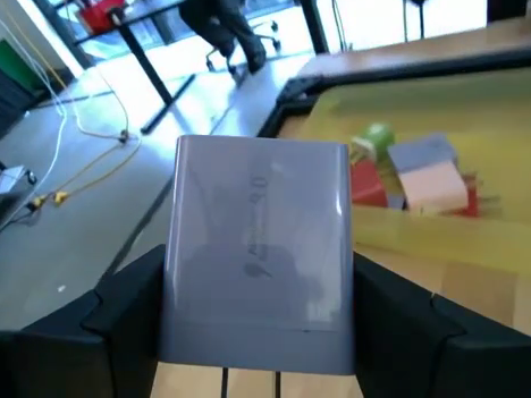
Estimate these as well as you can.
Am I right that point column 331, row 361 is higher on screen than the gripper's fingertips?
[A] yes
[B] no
B
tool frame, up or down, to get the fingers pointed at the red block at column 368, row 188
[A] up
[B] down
B
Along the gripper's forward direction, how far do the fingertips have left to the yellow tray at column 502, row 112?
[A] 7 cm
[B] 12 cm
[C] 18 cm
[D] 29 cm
D
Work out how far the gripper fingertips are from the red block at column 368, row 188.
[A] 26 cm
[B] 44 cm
A
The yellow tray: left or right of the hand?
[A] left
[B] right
B
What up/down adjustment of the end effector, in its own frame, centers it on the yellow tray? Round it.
1 cm up
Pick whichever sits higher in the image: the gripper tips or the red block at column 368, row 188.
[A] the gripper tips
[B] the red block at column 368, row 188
B
